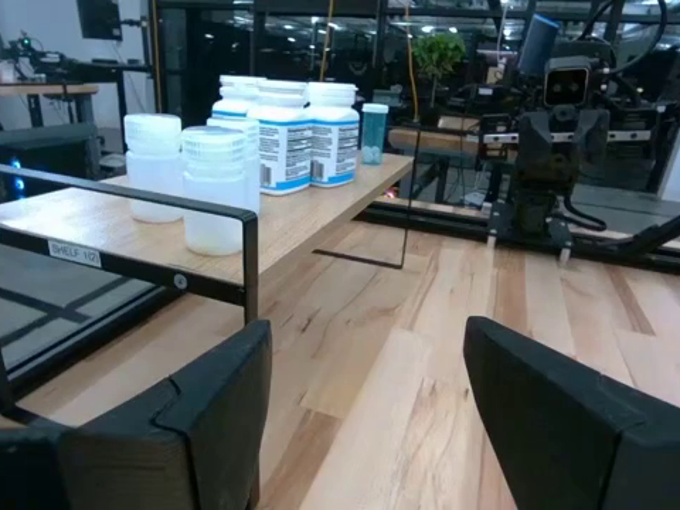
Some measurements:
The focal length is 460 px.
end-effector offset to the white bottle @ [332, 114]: 6 millimetres left, 40 millimetres up, 291 millimetres forward.
